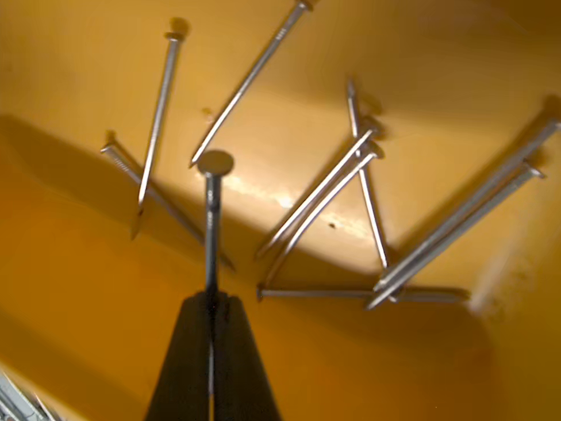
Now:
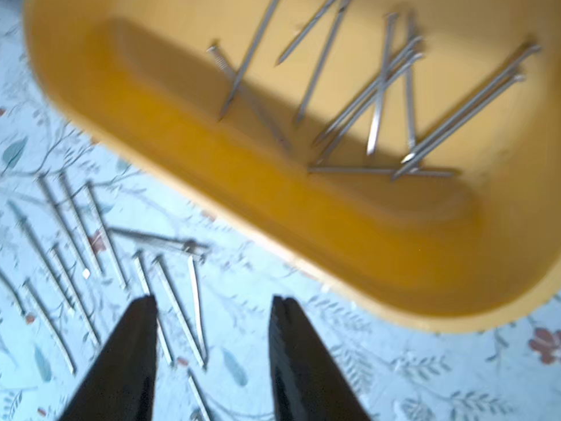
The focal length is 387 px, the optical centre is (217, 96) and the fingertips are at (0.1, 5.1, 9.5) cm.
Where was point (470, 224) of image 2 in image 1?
[484, 366]
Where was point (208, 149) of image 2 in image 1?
[128, 274]
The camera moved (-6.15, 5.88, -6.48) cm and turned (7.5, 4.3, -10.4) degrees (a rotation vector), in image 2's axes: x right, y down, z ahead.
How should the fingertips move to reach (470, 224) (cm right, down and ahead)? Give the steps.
Match in image 1: (484, 366)
Lens distortion: small
Without the rotation = (484, 366) rotated by (-7.5, -4.3, 10.4) degrees = (411, 481)
Parallax in y = 481 - 224 = 257 px
Pixels from centre = 481 - 96 = 385 px
Depth = (focal length * move down - pixels from centre * move ahead) / parallax = (387 * 5.88 - 385 * (-6.48)) / 257 = (2275.56 - (-2494.8)) / 257 = 4770.36 / 257 = 18.6 cm
Right of the camera ≈ 12.2 cm
Down from the camera ≈ 5.7 cm
Offset = (right, down, depth) - fingertips = (12.2, 5.7, 18.6) - (0.1, 5.1, 9.5) = (12.1, 0.6, 9.1) cm
Between the fingers? no
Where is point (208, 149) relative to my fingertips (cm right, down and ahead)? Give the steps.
Match in image 1: (128, 274)
Lens distortion: small
Without the rotation = (128, 274) rotated by (-7.5, -4.3, 10.4) degrees = (50, 321)
Parallax in y = 321 - 149 = 172 px
Pixels from centre = 321 - 96 = 225 px
Depth = (focal length * move down - pixels from centre * move ahead) / parallax = (387 * 5.88 - 225 * (-6.48)) / 172 = (2275.56 - (-1458)) / 172 = 3733.56 / 172 = 21.7 cm
Right of the camera ≈ -0.5 cm
Down from the camera ≈ 2.7 cm
Offset = (right, down, depth) - fingertips = (-0.5, 2.7, 21.7) - (0.1, 5.1, 9.5) = (-0.6, -2.4, 12.2) cm
Between the fingers? no
